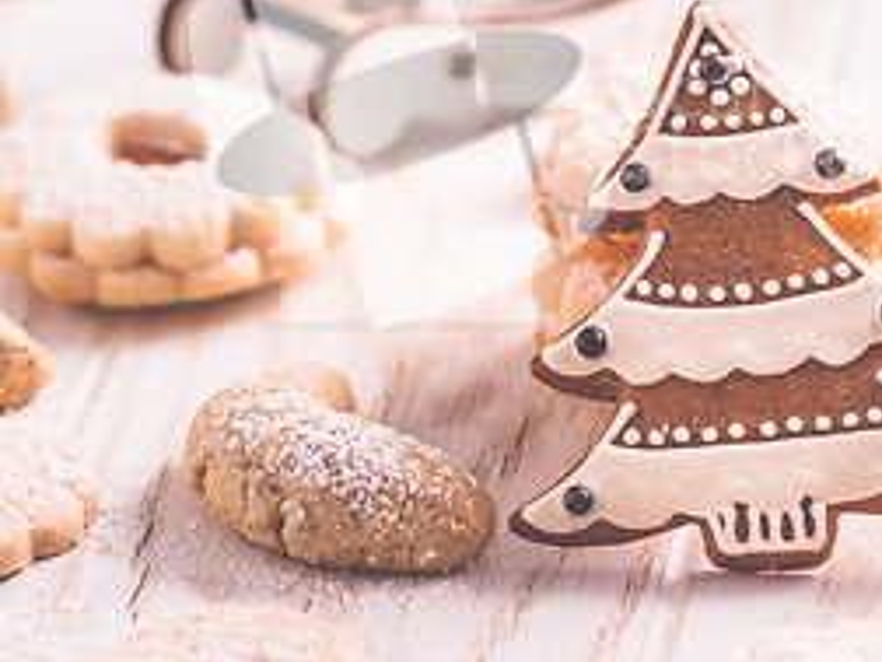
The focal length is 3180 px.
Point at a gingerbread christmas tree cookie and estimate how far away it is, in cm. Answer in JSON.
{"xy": [750, 341], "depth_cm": 46.6}
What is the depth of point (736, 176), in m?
0.465
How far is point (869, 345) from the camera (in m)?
0.467
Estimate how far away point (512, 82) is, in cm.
52.5
